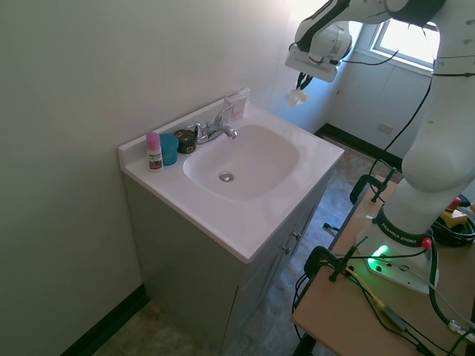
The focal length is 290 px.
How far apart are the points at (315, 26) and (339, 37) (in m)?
0.105
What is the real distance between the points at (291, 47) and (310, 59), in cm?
8.2
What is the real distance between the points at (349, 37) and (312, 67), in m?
0.204
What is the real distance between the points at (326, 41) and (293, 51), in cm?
18.8
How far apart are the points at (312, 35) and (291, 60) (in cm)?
22.6
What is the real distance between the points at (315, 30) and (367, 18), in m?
0.148
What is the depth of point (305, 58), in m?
1.060
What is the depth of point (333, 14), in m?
0.752
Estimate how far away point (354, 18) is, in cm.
73.4
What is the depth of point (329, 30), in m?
0.872
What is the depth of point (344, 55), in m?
0.907
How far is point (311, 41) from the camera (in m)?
0.871
